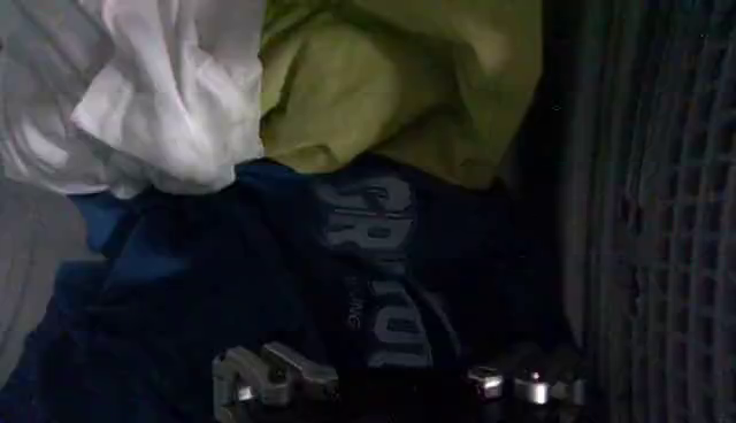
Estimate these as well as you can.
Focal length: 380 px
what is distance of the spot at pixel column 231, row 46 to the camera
The camera is separated from the spot at pixel column 231, row 46 by 25.5 cm.

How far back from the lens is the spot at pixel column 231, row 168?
The spot at pixel column 231, row 168 sits 31.2 cm from the camera.

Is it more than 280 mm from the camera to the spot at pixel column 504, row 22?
No

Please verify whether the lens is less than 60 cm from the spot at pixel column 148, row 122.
Yes

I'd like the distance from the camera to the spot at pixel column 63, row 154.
The range from the camera to the spot at pixel column 63, row 154 is 35.3 cm.

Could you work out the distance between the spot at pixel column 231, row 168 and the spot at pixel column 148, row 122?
Measured in 3D, the distance from the spot at pixel column 231, row 168 to the spot at pixel column 148, row 122 is 6.8 cm.

